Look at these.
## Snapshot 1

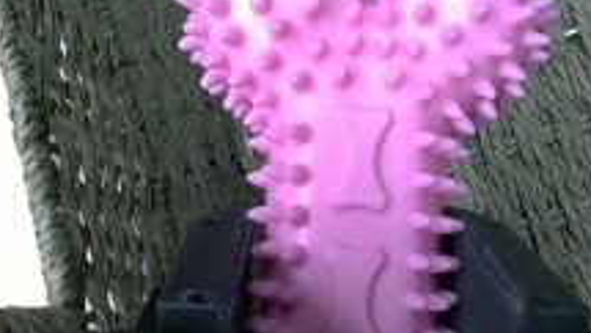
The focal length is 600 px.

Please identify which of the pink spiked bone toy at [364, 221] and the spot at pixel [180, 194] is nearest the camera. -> The pink spiked bone toy at [364, 221]
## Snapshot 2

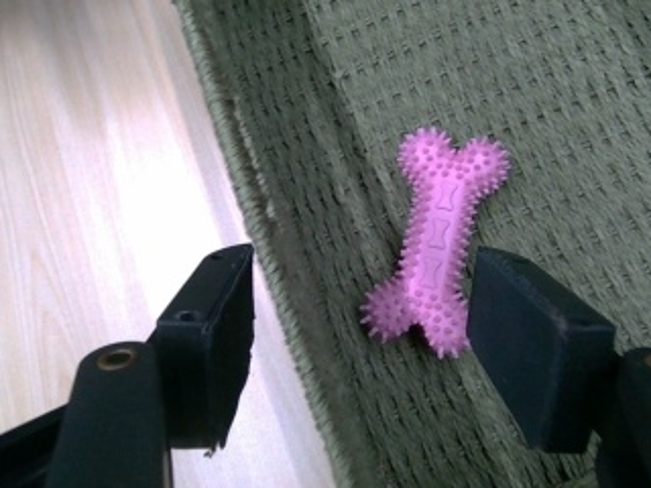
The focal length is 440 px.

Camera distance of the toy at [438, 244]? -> 0.223 metres
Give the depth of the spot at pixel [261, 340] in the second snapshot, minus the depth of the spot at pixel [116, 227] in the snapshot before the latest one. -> 0.104 metres
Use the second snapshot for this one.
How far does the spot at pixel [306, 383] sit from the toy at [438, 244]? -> 0.117 metres
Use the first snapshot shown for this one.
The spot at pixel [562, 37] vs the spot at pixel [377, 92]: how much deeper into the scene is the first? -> 0.104 metres
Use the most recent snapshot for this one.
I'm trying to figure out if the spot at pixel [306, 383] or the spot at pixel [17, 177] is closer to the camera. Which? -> The spot at pixel [306, 383]
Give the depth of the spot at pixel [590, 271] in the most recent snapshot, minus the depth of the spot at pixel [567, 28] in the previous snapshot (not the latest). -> 0.058 metres
